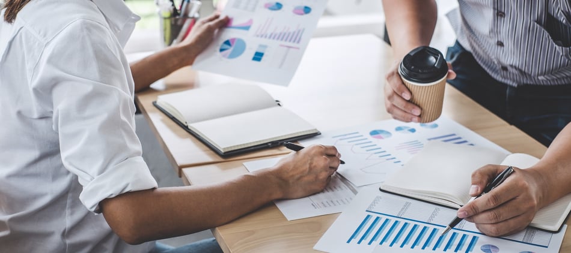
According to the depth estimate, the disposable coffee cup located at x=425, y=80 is 1.5 m from the camera.
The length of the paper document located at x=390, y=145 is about 0.4 m.
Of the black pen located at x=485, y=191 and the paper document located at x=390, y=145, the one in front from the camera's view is the black pen.
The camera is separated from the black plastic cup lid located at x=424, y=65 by 1.5 m.
